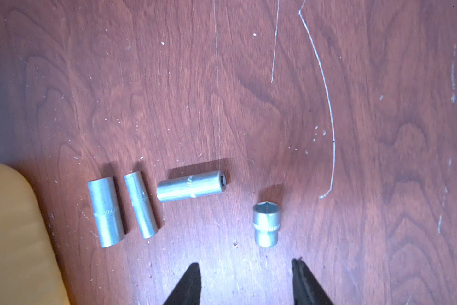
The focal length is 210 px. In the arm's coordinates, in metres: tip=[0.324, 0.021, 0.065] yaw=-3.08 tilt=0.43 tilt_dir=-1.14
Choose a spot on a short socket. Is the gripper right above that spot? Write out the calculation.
Short socket: at (266, 211)
Going straight down, the gripper lands at: (263, 237)
Error right in the picture ≈ 0.002 m
Error up in the picture ≈ 0.015 m
Picture right, in the arm's axes = (cos(yaw), sin(yaw)) = (cos(-3.08), sin(-3.08)) = (-0.998, -0.062)
Picture up, in the arm's axes = (-sin(yaw), cos(yaw)) = (0.062, -0.998)
Move = error right × picture right + error up × picture up = 0.002 × (-0.998, -0.062) + 0.015 × (0.062, -0.998) = (-0.001, -0.015) m
Target = tip + move = (0.324, 0.021) + (-0.001, -0.015) = (0.323, 0.006) m
Distance to move = √((-0.001)² + (-0.015)²) = 0.015 m
Lined up (within 0.02 m)? 0.015 < 0.02, so yes
